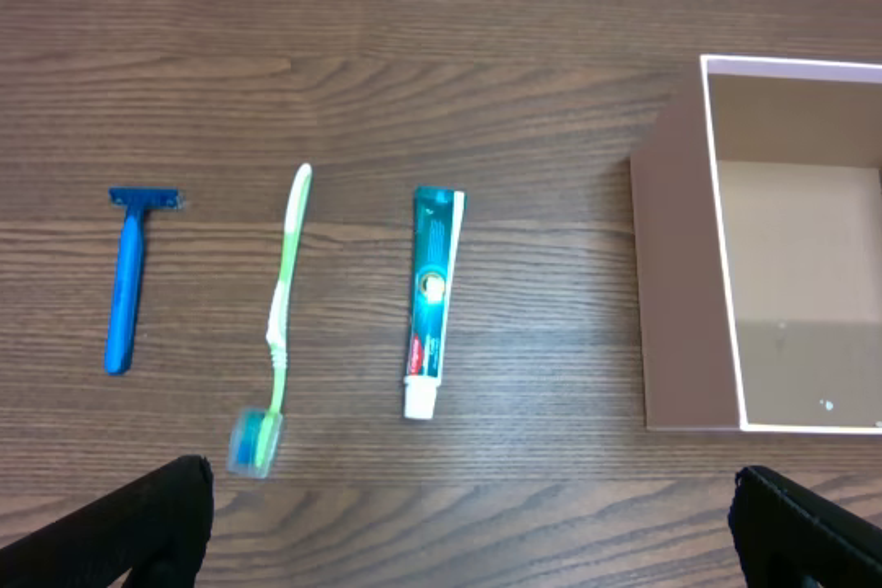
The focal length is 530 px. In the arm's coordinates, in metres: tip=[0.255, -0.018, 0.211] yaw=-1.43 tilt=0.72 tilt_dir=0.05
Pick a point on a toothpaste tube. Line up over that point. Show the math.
Toothpaste tube: pixel (433, 301)
Going straight down, the gripper lands at: (440, 452)
Gap right in the picture ~ -0.007 m
Gap up in the picture ~ 0.086 m
Picture right, in the arm's axes = (cos(yaw), sin(yaw)) = (cos(-1.43), sin(-1.43)) = (0.140, -0.990)
Picture up, in the arm's axes = (-sin(yaw), cos(yaw)) = (0.990, 0.140)
Move = gap right * picture right + gap up * picture up = -0.007 * (0.140, -0.990) + 0.086 * (0.990, 0.140) = (0.084, 0.019) m
New position = tip + move = (0.255, -0.018) + (0.084, 0.019) = (0.339, 0.001) m
Distance to move = sqrt(0.084**2 + 0.019**2) = 0.086 m
Lined up before moving (within 0.02 m)? 0.086 >= 0.02, so no
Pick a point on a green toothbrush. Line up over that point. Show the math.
Green toothbrush: pixel (283, 311)
Going straight down, the gripper lands at: (440, 452)
Gap right in the picture ~ -0.096 m
Gap up in the picture ~ 0.080 m
Picture right, in the arm's axes = (cos(yaw), sin(yaw)) = (cos(-1.43), sin(-1.43)) = (0.140, -0.990)
Picture up, in the arm's axes = (-sin(yaw), cos(yaw)) = (0.990, 0.140)
Move = gap right * picture right + gap up * picture up = -0.096 * (0.140, -0.990) + 0.080 * (0.990, 0.140) = (0.066, 0.106) m
New position = tip + move = (0.255, -0.018) + (0.066, 0.106) = (0.321, 0.088) m
Distance to move = sqrt(0.066**2 + 0.106**2) = 0.125 m
Lined up before moving (within 0.02 m)? 0.125 >= 0.02, so no
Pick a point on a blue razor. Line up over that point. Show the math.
Blue razor: pixel (124, 280)
Going straight down, the gripper lands at: (440, 452)
Gap right in the picture ~ -0.187 m
Gap up in the picture ~ 0.094 m
Picture right, in the arm's axes = (cos(yaw), sin(yaw)) = (cos(-1.43), sin(-1.43)) = (0.140, -0.990)
Picture up, in the arm's axes = (-sin(yaw), cos(yaw)) = (0.990, 0.140)
Move = gap right * picture right + gap up * picture up = -0.187 * (0.140, -0.990) + 0.094 * (0.990, 0.140) = (0.067, 0.198) m
New position = tip + move = (0.255, -0.018) + (0.067, 0.198) = (0.322, 0.180) m
Distance to move = sqrt(0.067**2 + 0.198**2) = 0.209 m
Lined up before moving (within 0.02 m)? 0.209 >= 0.02, so no
